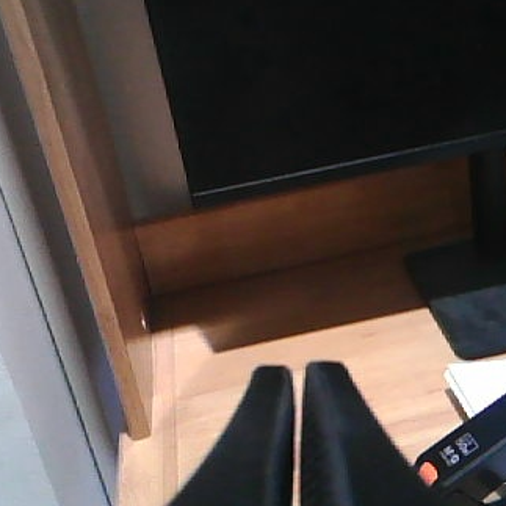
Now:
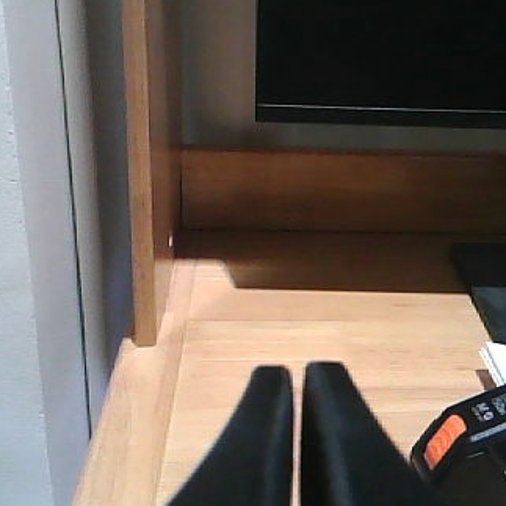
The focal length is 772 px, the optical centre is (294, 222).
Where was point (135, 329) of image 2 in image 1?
[129, 426]
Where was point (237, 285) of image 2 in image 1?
[214, 350]
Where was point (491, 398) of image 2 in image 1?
[455, 440]
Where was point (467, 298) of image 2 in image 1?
[427, 312]
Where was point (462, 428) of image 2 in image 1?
[434, 475]
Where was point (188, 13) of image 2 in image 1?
[108, 99]
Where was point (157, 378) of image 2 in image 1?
[158, 471]
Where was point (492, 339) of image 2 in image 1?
[455, 354]
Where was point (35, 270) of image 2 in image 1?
[23, 396]
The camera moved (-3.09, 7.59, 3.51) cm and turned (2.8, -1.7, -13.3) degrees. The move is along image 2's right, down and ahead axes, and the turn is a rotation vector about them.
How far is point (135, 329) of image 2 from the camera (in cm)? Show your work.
In image 1: (129, 426)
Lens distortion: small
With the camera's turn undone = (129, 426) rotated by (-2.8, 1.7, 13.3) degrees = (104, 424)
Disparity in y = 424 − 329 = 95 px
Pixels from centre = 424 − 222 = 202 px
Depth = (focal length × move down − pixels from centre × move ahead) / disparity = (772 × 7.59 − 202 × 3.51) / 95 = (5859.48 − 709.02) / 95 = 5150.46 / 95 = 54.2 cm
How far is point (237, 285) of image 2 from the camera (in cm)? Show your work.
In image 1: (214, 350)
Lens distortion: small
With the camera's turn undone = (214, 350) rotated by (-2.8, 1.7, 13.3) degrees = (204, 369)
Disparity in y = 369 − 285 = 84 px
Pixels from centre = 369 − 222 = 147 px
Depth = (focal length × move down − pixels from centre × move ahead) / disparity = (772 × 7.59 − 147 × 3.51) / 84 = (5859.48 − 515.97) / 84 = 5343.51 / 84 = 63.6 cm
